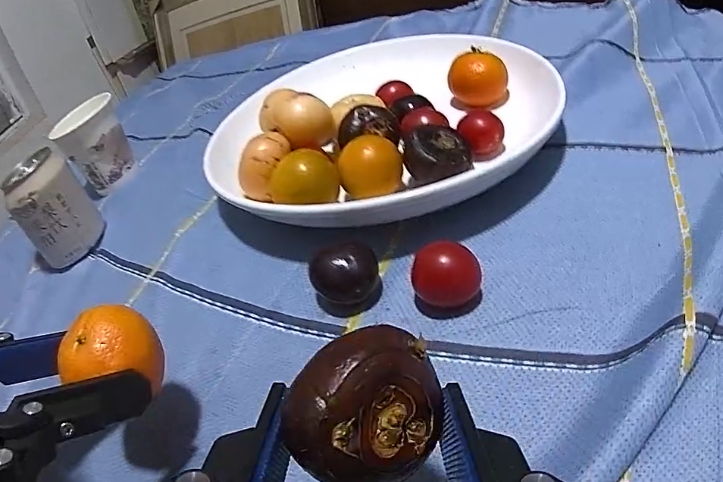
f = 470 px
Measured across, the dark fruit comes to 40 mm.
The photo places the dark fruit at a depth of 101 mm.
